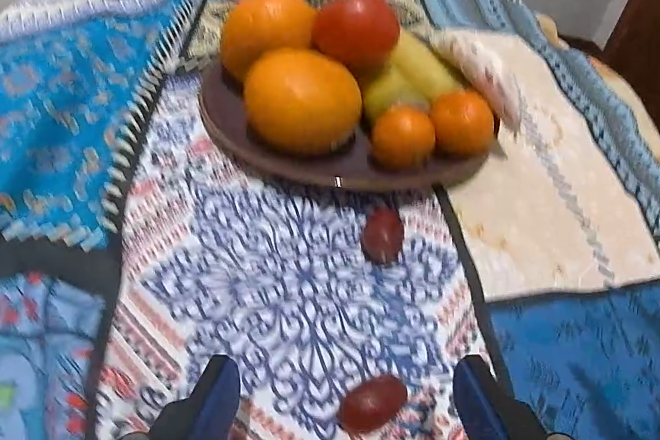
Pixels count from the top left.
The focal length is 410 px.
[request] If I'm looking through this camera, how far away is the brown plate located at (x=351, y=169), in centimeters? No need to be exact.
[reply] about 22 centimeters
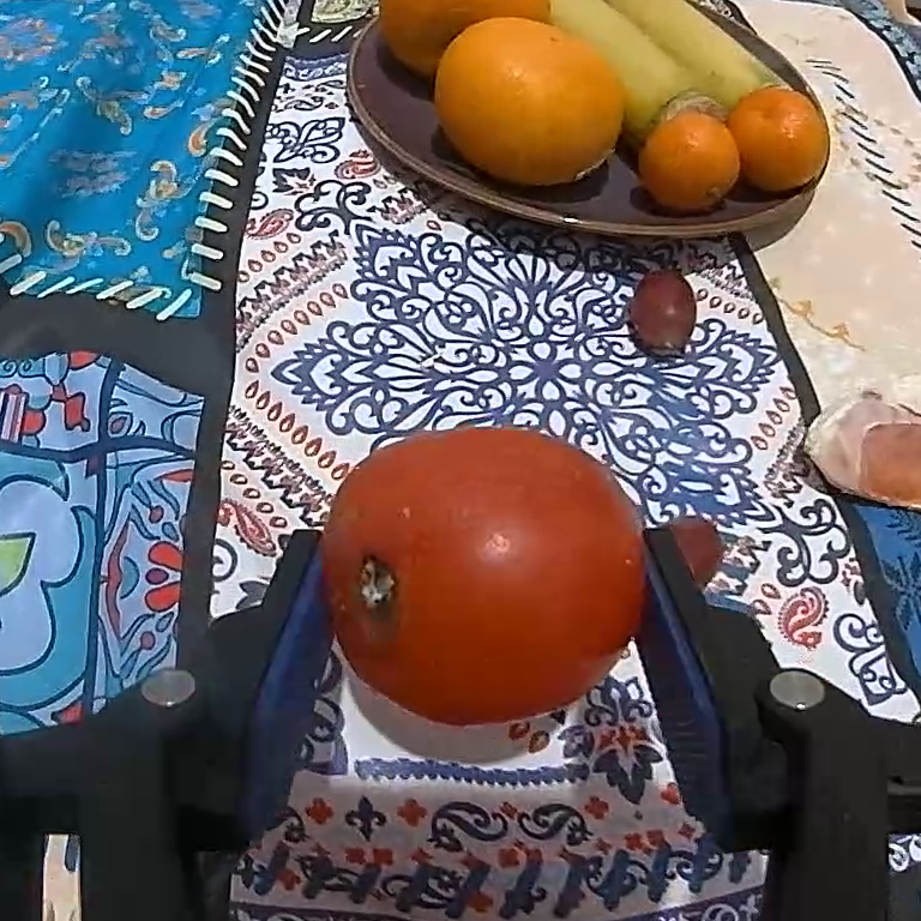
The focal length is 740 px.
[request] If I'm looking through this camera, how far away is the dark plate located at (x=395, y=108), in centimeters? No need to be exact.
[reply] about 26 centimeters
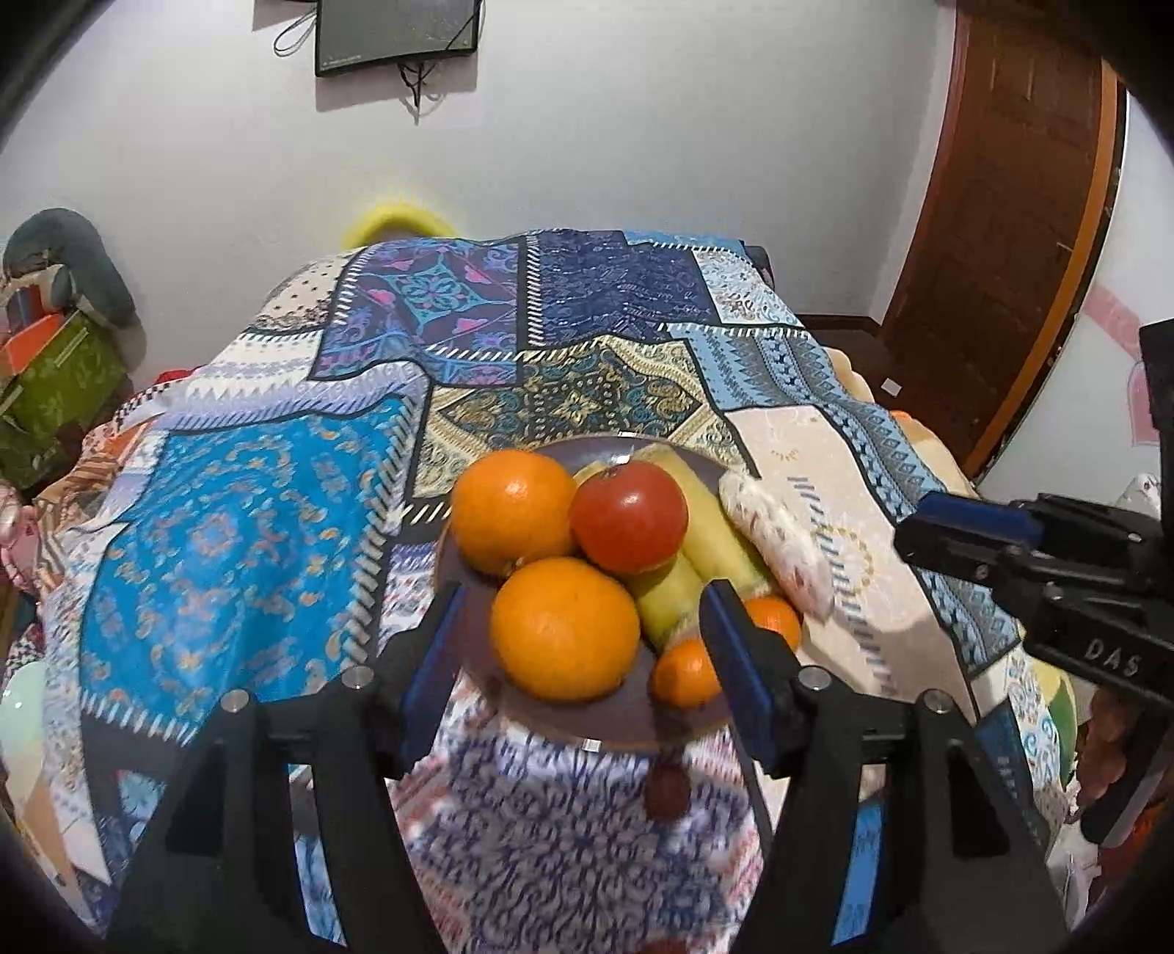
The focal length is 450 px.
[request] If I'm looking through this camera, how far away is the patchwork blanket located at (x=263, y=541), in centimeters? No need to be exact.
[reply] about 20 centimeters
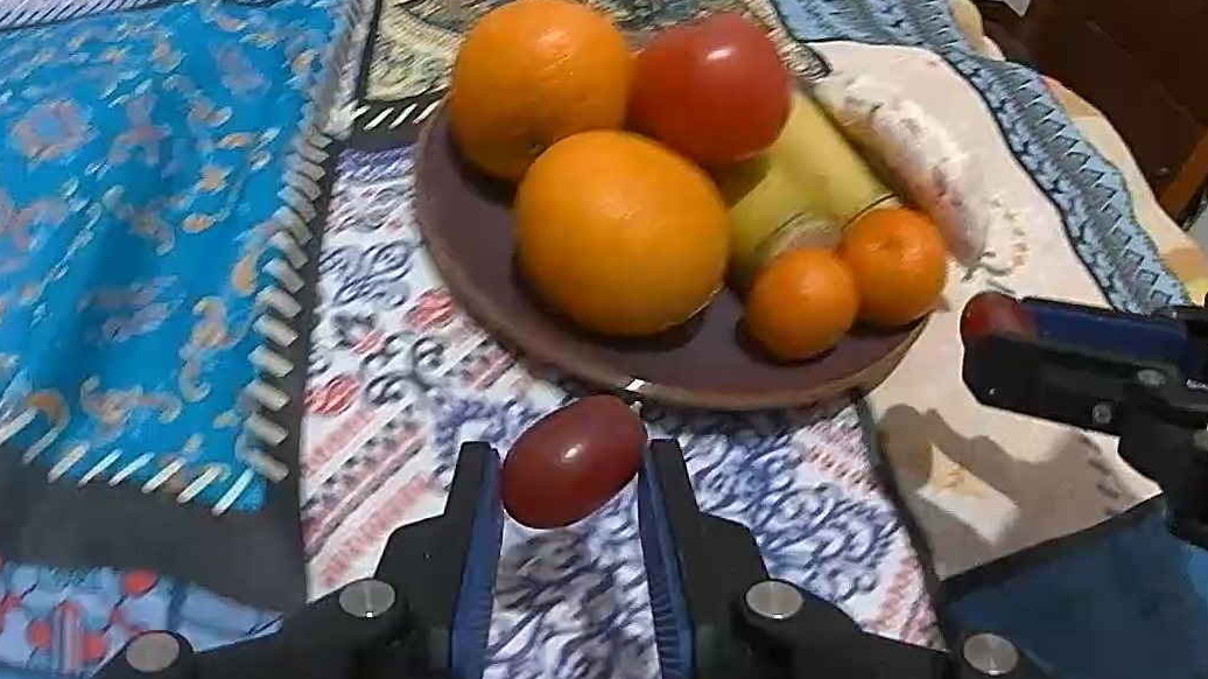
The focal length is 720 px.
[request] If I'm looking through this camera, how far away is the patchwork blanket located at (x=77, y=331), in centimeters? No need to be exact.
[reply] about 17 centimeters
